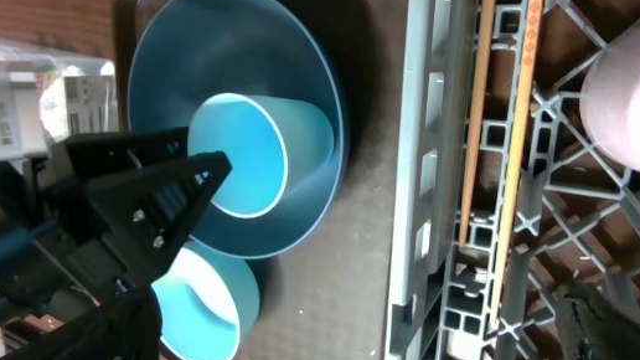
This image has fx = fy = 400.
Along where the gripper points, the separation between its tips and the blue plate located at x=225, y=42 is 0.267 meters.
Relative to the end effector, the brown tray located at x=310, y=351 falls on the left.
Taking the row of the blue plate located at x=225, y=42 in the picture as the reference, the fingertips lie below it.
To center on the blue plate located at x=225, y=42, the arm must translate left.
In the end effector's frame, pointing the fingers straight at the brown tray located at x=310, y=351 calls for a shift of 0.038 meters left and 0.237 meters down.
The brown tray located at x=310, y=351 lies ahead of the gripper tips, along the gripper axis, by 0.196 meters.
